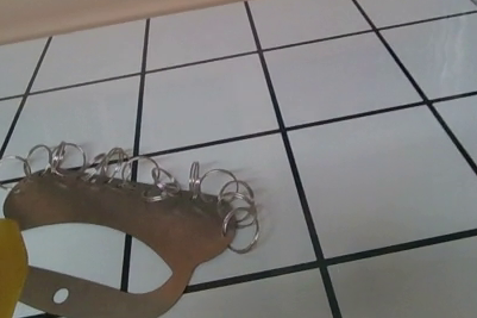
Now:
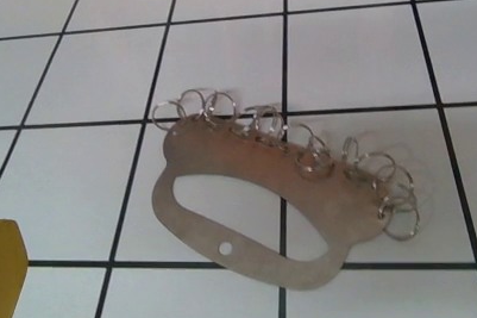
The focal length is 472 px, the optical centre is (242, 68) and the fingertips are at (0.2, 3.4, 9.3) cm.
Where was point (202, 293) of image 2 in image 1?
out of view
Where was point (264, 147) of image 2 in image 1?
[112, 189]
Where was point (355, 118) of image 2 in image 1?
[203, 151]
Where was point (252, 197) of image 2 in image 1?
[96, 239]
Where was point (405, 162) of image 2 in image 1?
[247, 180]
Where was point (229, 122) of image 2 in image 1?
[77, 172]
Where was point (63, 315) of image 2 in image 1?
out of view
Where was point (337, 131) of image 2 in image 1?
[185, 166]
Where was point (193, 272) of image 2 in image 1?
out of view
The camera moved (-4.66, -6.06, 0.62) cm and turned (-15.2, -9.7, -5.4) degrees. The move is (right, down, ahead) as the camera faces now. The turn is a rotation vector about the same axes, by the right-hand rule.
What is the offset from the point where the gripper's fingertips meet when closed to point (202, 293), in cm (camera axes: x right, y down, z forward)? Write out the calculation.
Match in image 1: out of view, so can't triangulate
Depth ~ 25.0 cm
Right of the camera = (x - centre x) * depth / focal length = (202 - 242) * 25.0 / 472 = -2.1 cm
Down from the camera = (y - centre y) * depth / focal length = (293 - 68) * 25.0 / 472 = 11.9 cm
From the fingertips = (right, down, depth) - fingertips = (-2.1, 11.9, 25.0) - (0.2, 3.4, 9.3) = (-2.3, 8.5, 15.7) cm
Would the fingertips close on that exact spot? no
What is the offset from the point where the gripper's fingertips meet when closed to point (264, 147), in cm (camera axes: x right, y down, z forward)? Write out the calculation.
Match in image 1: (112, 189)
Lens distortion: small
Without the rotation = (112, 189) rotated by (15.2, 9.7, 5.4) degrees = (193, 51)
Shift in y = 51 - 147 = -96 px
Pixels from centre = 51 - 68 = -17 px
Depth = (focal length * move down - pixels from centre * move ahead) / shift = (472 * (-6.06) - (-17) * 0.62) / (-96) = (-2860.32 - (-10.54)) / (-96) = -2849.78 / (-96) = 29.7 cm
Right of the camera = (x - centre x) * depth / focal length = (264 - 242) * 29.7 / 472 = 1.4 cm
Down from the camera = (y - centre y) * depth / focal length = (147 - 68) * 29.7 / 472 = 5.0 cm
From the fingertips = (right, down, depth) - fingertips = (1.4, 5.0, 29.7) - (0.2, 3.4, 9.3) = (1.2, 1.6, 20.4) cm
Would the fingertips close on that exact spot? no
